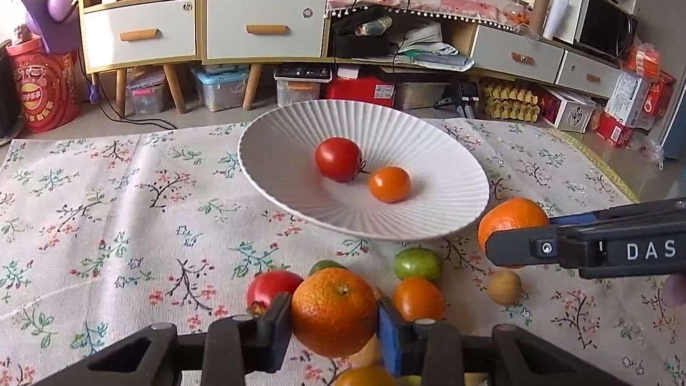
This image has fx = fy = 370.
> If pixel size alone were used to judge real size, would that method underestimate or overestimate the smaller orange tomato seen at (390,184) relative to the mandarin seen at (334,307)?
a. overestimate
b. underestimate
b.
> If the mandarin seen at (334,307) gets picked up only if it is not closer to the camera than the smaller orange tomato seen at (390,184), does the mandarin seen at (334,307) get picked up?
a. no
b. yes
a.
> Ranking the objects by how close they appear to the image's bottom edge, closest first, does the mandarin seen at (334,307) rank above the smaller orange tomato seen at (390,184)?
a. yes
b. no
a.
